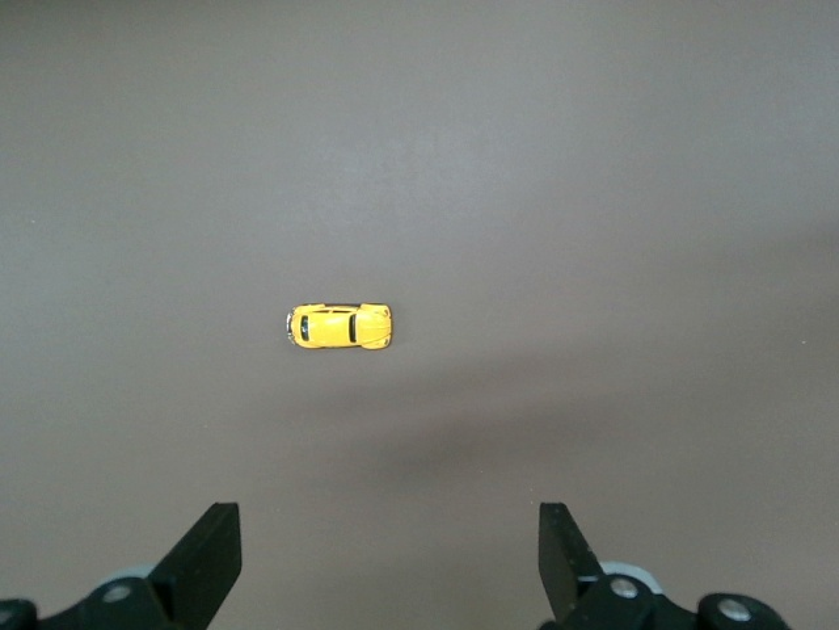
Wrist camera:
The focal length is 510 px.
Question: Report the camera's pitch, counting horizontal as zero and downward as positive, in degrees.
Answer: 83

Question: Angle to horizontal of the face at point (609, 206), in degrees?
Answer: 0

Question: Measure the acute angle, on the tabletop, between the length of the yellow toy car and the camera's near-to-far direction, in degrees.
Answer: 88

